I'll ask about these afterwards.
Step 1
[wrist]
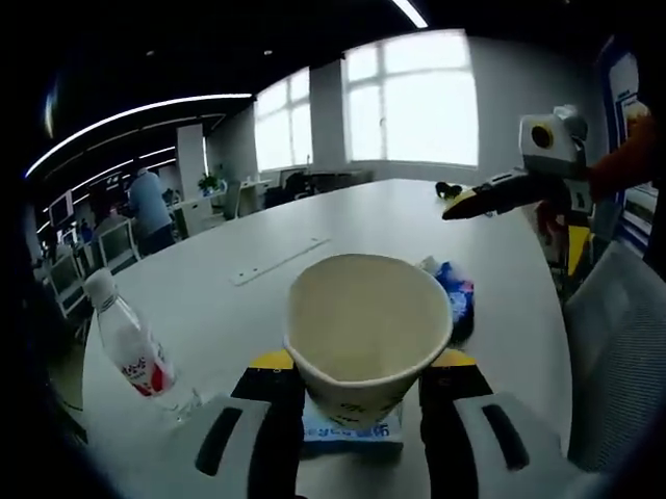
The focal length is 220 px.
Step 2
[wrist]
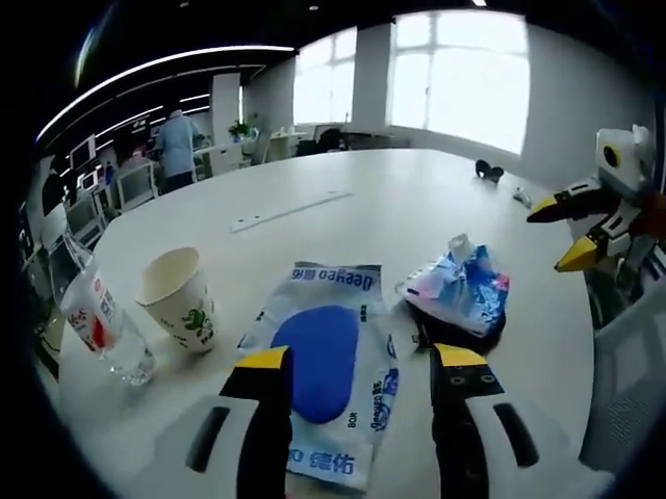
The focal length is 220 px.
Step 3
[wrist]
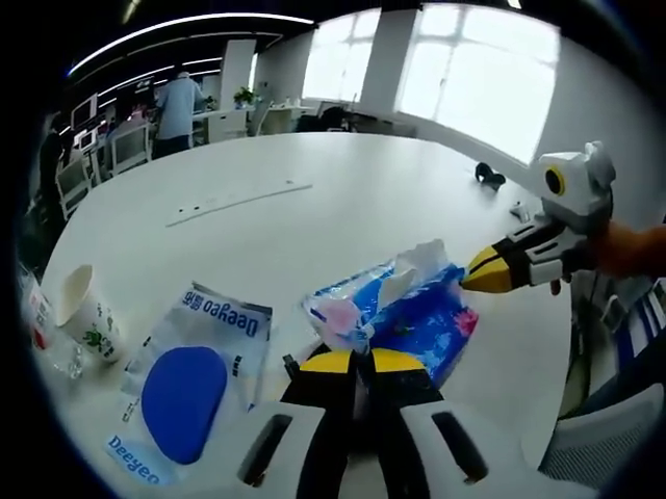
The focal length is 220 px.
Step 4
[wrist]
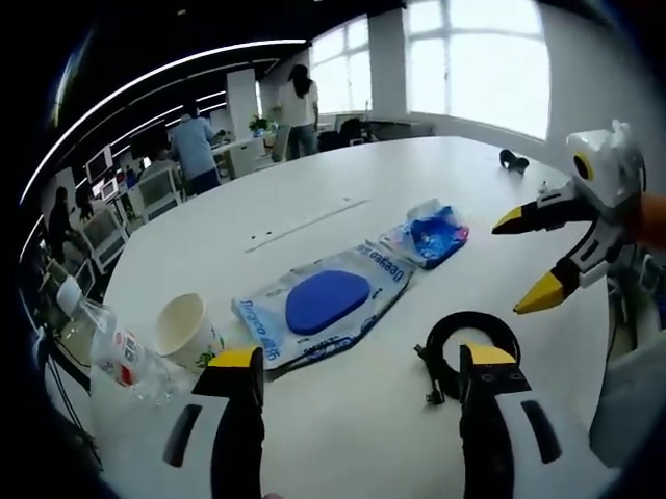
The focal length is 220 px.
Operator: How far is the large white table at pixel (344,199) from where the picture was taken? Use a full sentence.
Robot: The large white table at pixel (344,199) appears at a camera distance of 512 mm.
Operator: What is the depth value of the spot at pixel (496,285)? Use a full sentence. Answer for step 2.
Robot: The picture puts the spot at pixel (496,285) at a depth of 223 mm.
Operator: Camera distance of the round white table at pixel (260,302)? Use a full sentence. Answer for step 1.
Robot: Relative to the camera, the round white table at pixel (260,302) sits at a depth of 351 mm.
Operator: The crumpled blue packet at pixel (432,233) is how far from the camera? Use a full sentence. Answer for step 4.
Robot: The estimated depth of the crumpled blue packet at pixel (432,233) from the camera is 349 mm.
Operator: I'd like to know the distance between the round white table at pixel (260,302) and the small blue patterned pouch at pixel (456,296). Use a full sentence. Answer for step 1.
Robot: The distance from the round white table at pixel (260,302) to the small blue patterned pouch at pixel (456,296) is 314 mm.
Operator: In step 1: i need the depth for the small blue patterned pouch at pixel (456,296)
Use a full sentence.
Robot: The small blue patterned pouch at pixel (456,296) lies at roughly 288 mm from the camera.
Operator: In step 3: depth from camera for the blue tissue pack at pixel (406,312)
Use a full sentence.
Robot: Relative to the camera, the blue tissue pack at pixel (406,312) sits at a depth of 144 mm.
